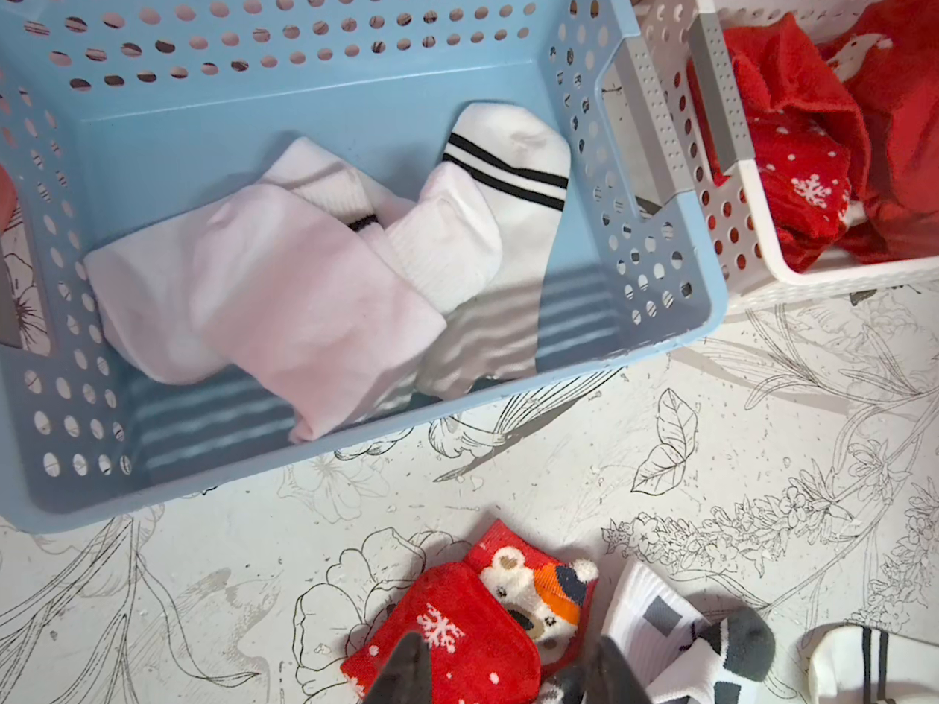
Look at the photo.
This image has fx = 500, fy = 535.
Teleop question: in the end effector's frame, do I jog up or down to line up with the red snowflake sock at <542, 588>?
down
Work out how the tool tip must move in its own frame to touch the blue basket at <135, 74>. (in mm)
left 188mm, up 103mm and forward 227mm
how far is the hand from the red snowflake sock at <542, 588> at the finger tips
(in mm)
approx. 184mm
